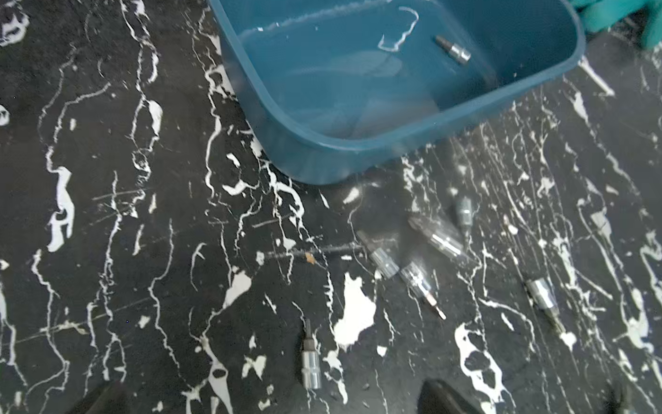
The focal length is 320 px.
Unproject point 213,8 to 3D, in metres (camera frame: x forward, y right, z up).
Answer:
(0.172, -0.066, 0.104)

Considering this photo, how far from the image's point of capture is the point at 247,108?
204mm

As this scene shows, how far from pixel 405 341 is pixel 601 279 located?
0.161 meters

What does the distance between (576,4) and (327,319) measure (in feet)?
1.341

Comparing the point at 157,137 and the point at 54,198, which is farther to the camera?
the point at 157,137

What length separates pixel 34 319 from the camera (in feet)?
0.472

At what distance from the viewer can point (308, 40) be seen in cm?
26.9

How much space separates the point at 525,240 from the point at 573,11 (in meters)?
0.154

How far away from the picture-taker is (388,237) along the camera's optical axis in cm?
22.6

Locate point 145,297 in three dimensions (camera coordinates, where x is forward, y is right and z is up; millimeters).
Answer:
(165, -106, -49)

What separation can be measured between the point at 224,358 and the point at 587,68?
0.410m

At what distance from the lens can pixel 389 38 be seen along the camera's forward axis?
0.296 m

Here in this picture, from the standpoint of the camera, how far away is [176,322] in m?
0.166

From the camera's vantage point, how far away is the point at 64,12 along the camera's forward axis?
0.218 meters

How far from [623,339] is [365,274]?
0.182 meters

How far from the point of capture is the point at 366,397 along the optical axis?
0.183 m

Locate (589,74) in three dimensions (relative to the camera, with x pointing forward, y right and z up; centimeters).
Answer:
(35.5, 24.0, 11.7)

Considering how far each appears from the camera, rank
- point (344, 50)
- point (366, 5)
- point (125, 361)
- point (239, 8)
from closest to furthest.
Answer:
point (125, 361) → point (239, 8) → point (344, 50) → point (366, 5)

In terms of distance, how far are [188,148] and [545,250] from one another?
0.265m

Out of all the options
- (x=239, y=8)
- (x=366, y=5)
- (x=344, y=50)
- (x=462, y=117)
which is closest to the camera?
(x=462, y=117)

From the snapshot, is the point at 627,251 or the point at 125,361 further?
the point at 627,251

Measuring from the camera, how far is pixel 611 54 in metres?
0.378
